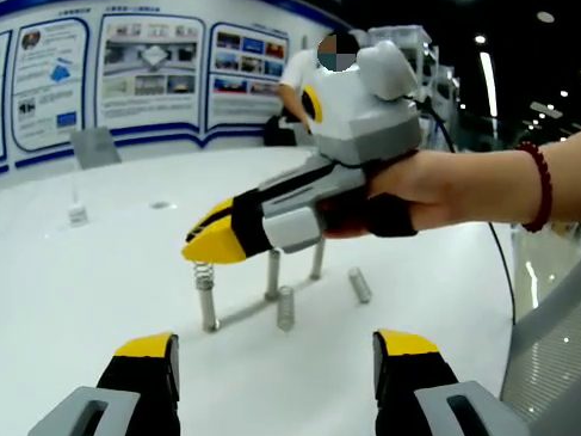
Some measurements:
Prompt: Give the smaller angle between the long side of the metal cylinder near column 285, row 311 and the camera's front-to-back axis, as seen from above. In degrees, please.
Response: about 6 deg

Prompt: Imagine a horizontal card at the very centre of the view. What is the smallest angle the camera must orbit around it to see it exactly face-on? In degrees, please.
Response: about 67 deg

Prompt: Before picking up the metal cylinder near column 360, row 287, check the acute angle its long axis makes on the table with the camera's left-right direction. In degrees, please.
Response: about 82 deg

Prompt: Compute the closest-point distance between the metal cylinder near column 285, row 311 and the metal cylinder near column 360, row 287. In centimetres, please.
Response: about 7 centimetres

